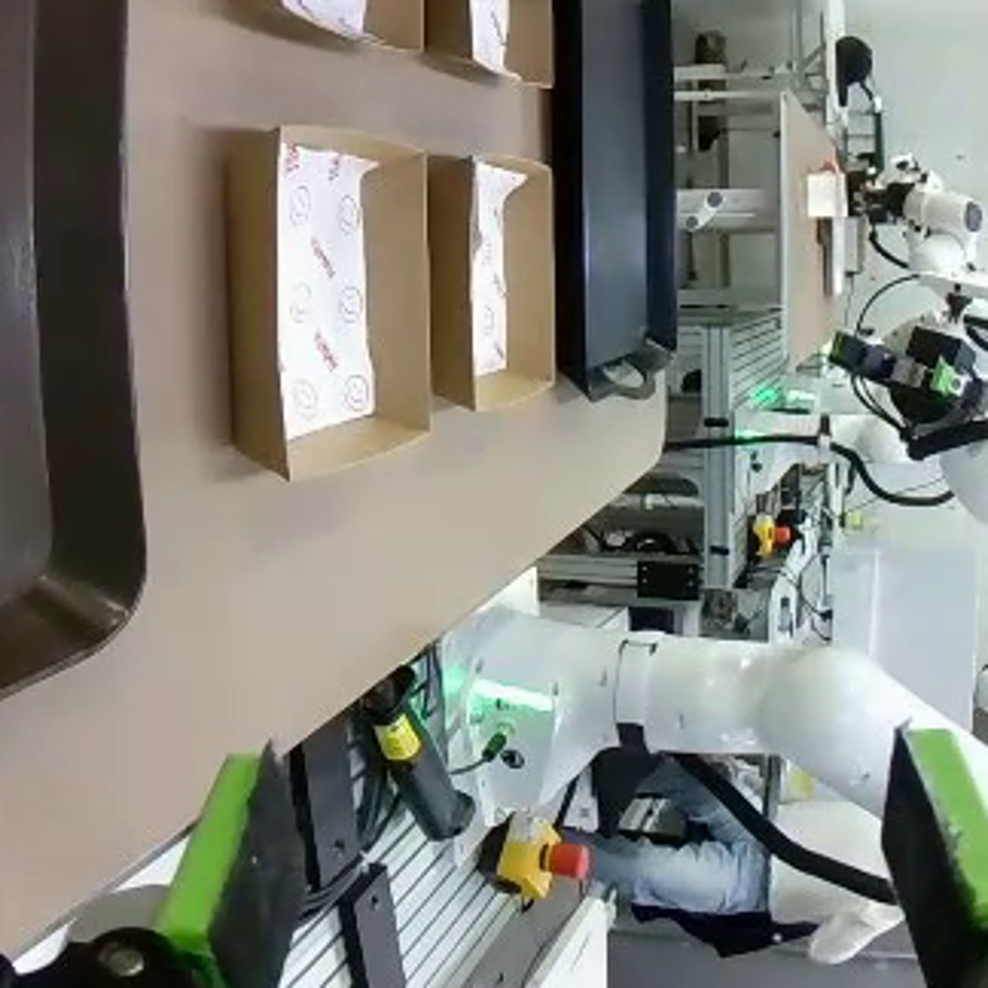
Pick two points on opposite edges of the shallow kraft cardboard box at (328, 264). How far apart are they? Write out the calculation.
True span ≈ 15.9 cm
Edges: (325, 128), (333, 470)
Span in pixels = sqrt((333 - 325)^2 + (470 - 128)^2) = 342 px
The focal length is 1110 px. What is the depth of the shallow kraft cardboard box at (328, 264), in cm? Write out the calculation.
Distance = focal length * true span / span in pixels = 1110 * 15.9 / 342 = 51.6 cm
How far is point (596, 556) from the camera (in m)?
2.674
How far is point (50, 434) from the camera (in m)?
0.333
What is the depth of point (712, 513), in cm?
253.0
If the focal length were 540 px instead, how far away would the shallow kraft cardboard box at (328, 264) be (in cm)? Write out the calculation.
Distance = focal length * true span / span in pixels = 540 * 15.9 / 342 = 25.1 cm
